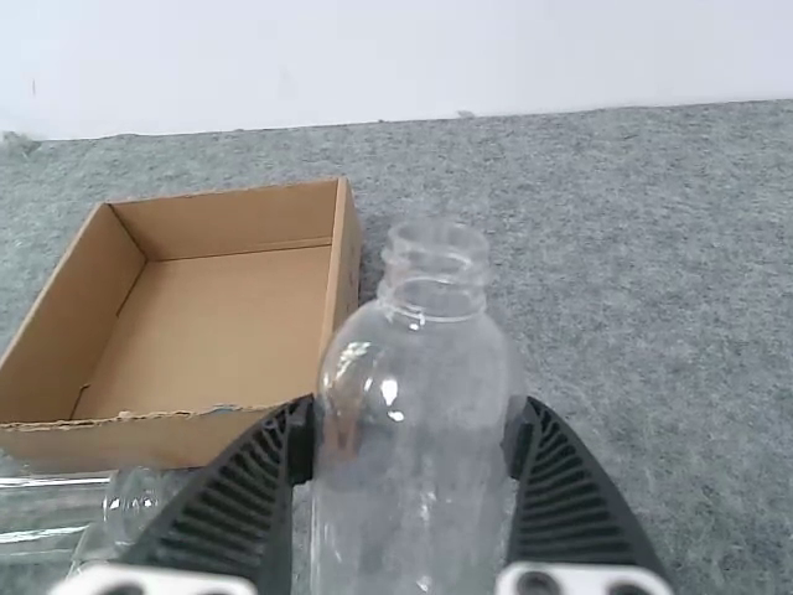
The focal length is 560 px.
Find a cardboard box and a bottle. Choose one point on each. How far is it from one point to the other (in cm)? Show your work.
Cardboard box: pixel (186, 316), depth ≈ 33.4 cm
Bottle: pixel (416, 378), depth ≈ 12.1 cm
Offset across the image ≈ 13.4 cm
Depth offset = 33.4 - 12.1 = 21.3 cm
Straight-line distance = √(offset across the image² + depth offset²) = √(13.4² + 21.3²) = 25.2 cm
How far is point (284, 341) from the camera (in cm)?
31.1
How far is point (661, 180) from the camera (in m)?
0.363
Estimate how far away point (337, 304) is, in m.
0.260
